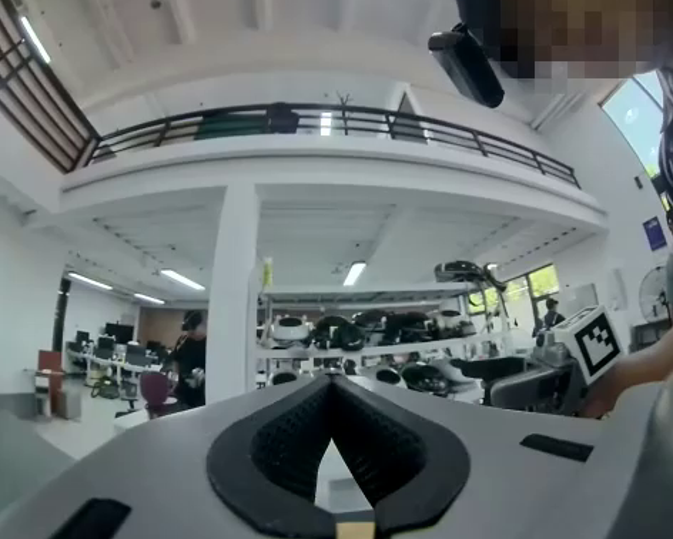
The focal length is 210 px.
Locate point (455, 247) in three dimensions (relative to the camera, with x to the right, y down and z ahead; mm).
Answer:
(1959, -361, 3316)

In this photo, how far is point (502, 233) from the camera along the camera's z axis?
282.7cm

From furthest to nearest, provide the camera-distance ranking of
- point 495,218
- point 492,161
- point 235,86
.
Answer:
point 235,86
point 495,218
point 492,161

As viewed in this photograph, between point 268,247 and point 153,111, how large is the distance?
4277mm

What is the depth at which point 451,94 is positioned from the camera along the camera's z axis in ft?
9.199

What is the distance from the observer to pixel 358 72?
254.3 cm

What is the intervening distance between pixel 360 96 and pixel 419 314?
4523 millimetres

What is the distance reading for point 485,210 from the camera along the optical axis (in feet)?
6.286

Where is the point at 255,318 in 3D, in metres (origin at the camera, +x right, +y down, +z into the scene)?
(-0.515, 0.318, 1.308)

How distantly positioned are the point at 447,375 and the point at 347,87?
16.541ft

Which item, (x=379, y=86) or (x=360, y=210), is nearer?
(x=360, y=210)

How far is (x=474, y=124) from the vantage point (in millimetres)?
2615

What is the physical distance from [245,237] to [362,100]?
436.1 cm

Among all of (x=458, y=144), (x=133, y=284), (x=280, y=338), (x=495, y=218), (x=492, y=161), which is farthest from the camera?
(x=133, y=284)

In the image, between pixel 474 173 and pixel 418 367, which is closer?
pixel 418 367

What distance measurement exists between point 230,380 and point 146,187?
167.5 centimetres

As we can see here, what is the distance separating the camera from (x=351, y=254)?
3.400m

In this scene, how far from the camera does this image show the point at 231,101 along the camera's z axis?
3651mm

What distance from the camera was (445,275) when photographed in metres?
1.691

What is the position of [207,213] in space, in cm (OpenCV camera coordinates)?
(-142.6, -63.0, 211.9)

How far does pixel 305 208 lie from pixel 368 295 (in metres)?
1.186

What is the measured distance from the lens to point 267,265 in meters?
1.500

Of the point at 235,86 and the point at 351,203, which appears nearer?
the point at 351,203
